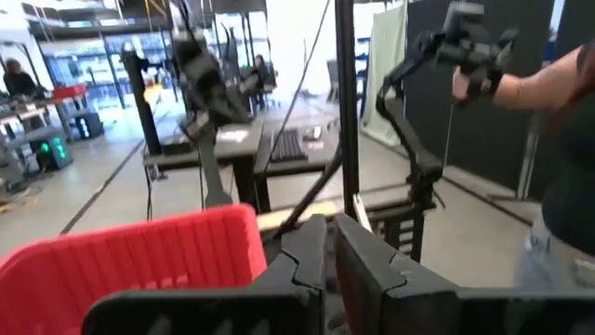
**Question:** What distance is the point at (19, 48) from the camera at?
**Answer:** roughly 439.5 centimeters

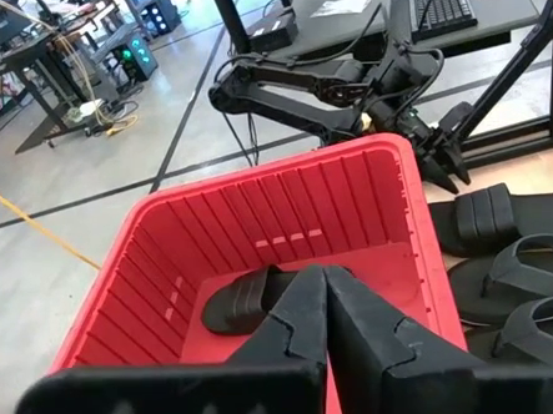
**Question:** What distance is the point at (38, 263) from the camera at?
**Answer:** roughly 278.6 centimeters

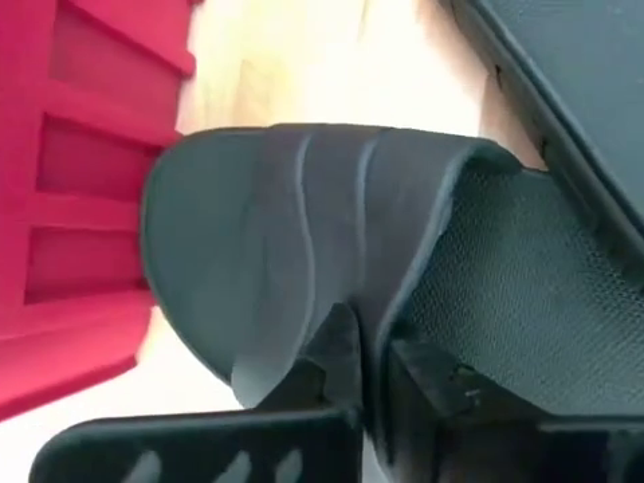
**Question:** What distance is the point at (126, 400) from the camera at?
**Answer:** roughly 19.4 centimeters

